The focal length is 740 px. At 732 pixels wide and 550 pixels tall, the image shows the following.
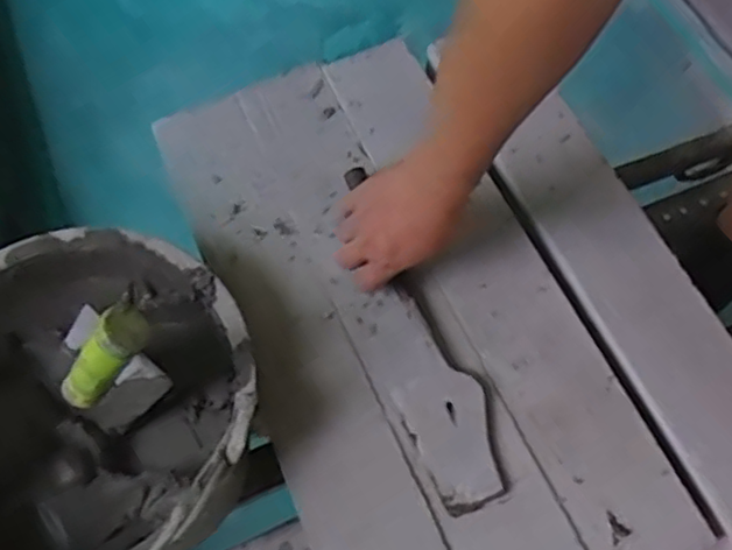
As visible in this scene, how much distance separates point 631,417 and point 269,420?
1.013 feet

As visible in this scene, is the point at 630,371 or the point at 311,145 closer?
the point at 630,371

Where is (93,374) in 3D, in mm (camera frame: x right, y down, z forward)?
(-190, 70, 519)

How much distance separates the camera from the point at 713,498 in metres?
0.599

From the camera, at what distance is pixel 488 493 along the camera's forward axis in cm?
60.2

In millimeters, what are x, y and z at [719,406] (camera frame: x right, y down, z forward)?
(301, 112, 632)

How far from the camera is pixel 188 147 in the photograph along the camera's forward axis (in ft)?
2.603

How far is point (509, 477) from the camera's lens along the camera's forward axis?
610 mm

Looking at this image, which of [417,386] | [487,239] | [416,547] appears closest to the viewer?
[416,547]

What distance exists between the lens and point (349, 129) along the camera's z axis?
788 millimetres

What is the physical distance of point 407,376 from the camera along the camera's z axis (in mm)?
654

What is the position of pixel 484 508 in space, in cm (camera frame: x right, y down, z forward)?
(9.5, 18.8, 59.8)

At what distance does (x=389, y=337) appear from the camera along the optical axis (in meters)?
0.677

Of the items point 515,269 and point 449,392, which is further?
point 515,269

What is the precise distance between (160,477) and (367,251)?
0.266 metres

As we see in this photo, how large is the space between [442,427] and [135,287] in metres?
0.324

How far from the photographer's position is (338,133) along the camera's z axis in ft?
2.593

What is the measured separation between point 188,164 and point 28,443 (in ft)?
1.029

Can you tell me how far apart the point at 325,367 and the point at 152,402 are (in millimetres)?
155

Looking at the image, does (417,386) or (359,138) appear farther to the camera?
(359,138)

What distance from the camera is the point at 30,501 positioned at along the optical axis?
2.277ft

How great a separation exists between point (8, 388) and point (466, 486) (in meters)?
0.423

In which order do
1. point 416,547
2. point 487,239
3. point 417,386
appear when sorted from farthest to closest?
point 487,239, point 417,386, point 416,547
